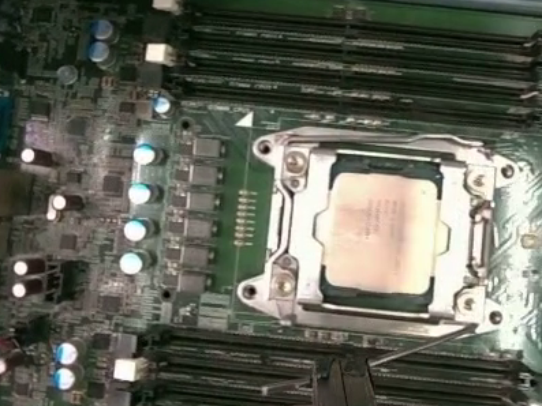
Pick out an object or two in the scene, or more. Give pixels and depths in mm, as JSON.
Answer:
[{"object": "motherboard socket", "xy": [284, 245], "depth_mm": 205}, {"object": "cpu", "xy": [377, 230], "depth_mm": 199}]

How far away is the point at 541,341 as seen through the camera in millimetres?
202

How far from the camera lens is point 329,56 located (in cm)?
20.5

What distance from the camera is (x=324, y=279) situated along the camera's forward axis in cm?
20.4

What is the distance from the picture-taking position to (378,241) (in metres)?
0.199

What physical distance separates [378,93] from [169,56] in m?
0.080

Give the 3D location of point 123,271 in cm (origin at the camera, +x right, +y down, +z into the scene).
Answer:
(-5.4, 2.5, 20.7)

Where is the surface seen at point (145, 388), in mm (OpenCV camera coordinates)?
(-45, 67, 204)

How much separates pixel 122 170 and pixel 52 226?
0.035 m

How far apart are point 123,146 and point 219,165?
0.039 metres

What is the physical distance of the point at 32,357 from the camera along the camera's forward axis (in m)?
0.218

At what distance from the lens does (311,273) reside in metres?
0.202

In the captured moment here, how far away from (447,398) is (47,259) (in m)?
0.160

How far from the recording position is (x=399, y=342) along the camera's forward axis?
20.5 centimetres

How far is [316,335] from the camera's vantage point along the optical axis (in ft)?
0.684
